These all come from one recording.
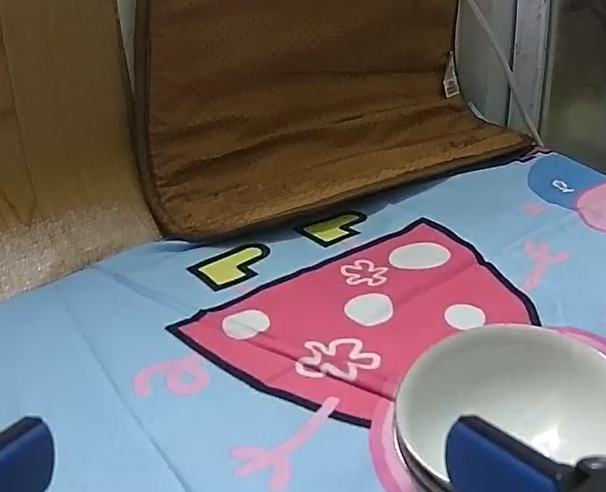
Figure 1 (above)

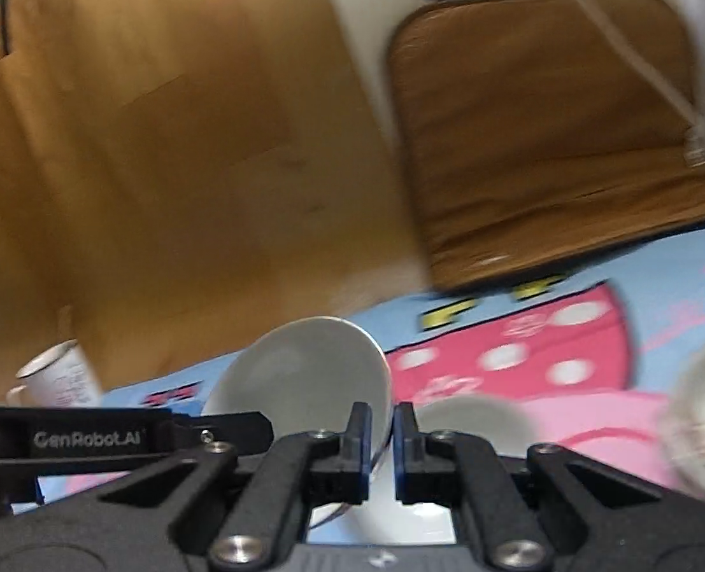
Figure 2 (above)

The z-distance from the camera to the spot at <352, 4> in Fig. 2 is 43.1 centimetres.
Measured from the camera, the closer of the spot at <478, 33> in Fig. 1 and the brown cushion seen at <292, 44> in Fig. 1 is the brown cushion seen at <292, 44> in Fig. 1.
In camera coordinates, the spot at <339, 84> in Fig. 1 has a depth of 56.6 centimetres.
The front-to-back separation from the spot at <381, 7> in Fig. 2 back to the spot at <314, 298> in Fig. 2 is 11.5 centimetres.
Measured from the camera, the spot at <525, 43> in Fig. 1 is 66.6 centimetres away.
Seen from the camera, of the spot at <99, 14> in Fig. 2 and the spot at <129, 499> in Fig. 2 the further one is the spot at <99, 14> in Fig. 2.
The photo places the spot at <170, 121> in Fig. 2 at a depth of 48.3 centimetres.
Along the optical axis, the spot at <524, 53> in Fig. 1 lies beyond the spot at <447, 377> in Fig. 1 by 43.1 centimetres.
